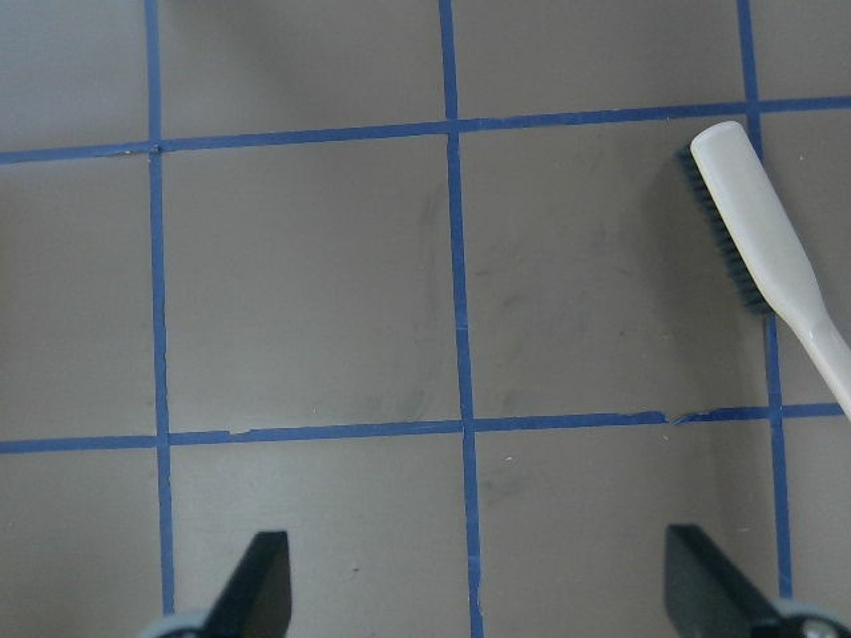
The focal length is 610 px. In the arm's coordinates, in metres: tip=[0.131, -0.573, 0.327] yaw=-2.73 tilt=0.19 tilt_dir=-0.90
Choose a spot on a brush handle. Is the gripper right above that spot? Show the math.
Brush handle: pixel (826, 346)
Spot straight below the gripper: (466, 430)
Gap right in the image ≈ 0.246 m
Gap up in the image ≈ 0.059 m
Image right, in the arm's axes = (cos(yaw), sin(yaw)) = (cos(-2.73), sin(-2.73)) = (-0.916, -0.400)
Image up, in the arm's axes = (-sin(yaw), cos(yaw)) = (0.400, -0.916)
Move = gap right * image right + gap up * image up = 0.246 * (-0.916, -0.400) + 0.059 * (0.400, -0.916) = (-0.202, -0.152) m
New position = tip + move = (0.131, -0.573) + (-0.202, -0.152) = (-0.071, -0.725) m
Distance to move = sqrt((-0.202)^2 + (-0.152)^2) = 0.253 m
Lined up (within 0.02 m)? 0.253 >= 0.02, so no
